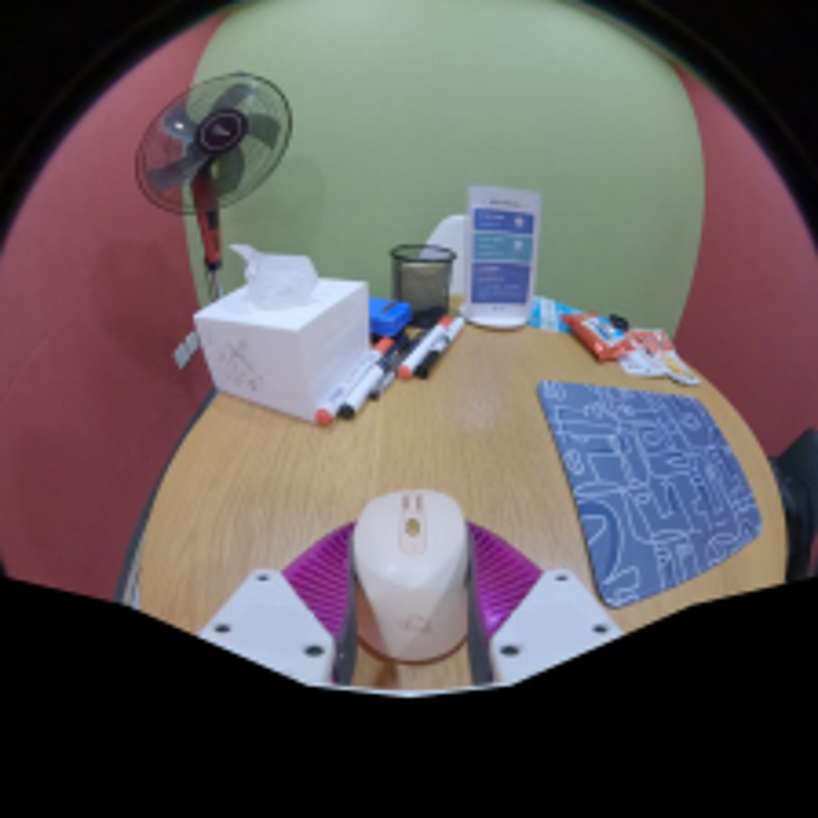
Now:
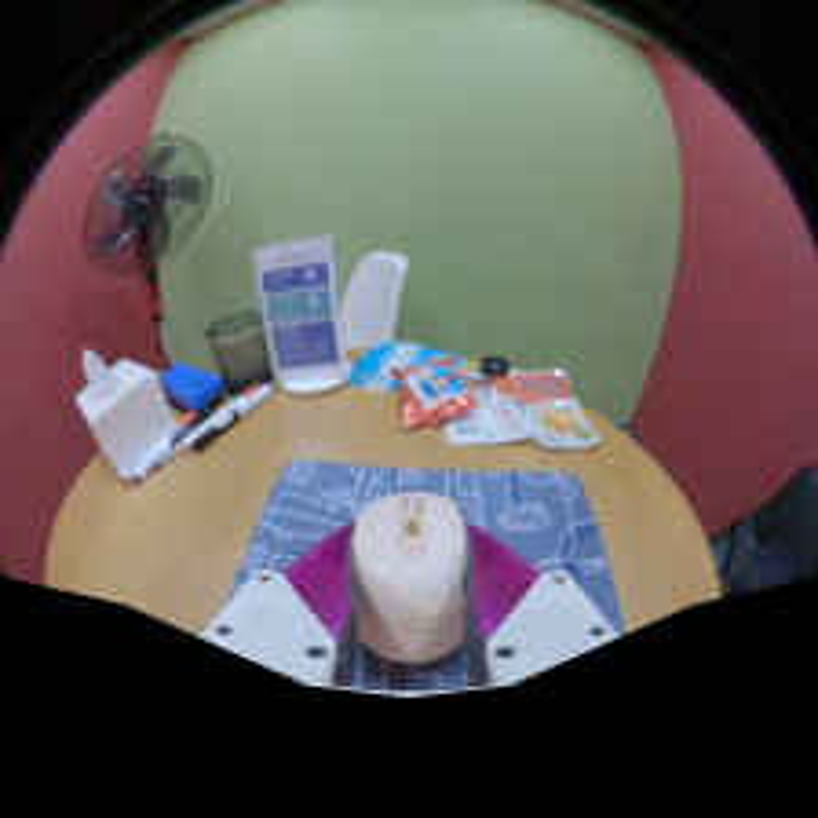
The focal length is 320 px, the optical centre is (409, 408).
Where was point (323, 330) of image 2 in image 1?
[521, 273]
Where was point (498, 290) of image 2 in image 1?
[553, 261]
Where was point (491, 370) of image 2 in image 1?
[618, 325]
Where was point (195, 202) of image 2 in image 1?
[271, 144]
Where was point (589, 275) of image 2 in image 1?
[629, 256]
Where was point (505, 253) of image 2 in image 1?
[562, 229]
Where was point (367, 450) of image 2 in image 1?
[584, 376]
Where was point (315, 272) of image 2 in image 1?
[524, 220]
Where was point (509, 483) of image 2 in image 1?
[674, 401]
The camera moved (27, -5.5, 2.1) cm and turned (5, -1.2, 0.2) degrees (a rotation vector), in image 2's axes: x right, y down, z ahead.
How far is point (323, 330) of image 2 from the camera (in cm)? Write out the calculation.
Same point in image 1: (521, 273)
Lens distortion: too large to triangulate
Estimated depth: about 38.5 cm
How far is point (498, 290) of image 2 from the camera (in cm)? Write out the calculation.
Same point in image 1: (553, 261)
Lens distortion: too large to triangulate
Estimated depth: about 111.3 cm
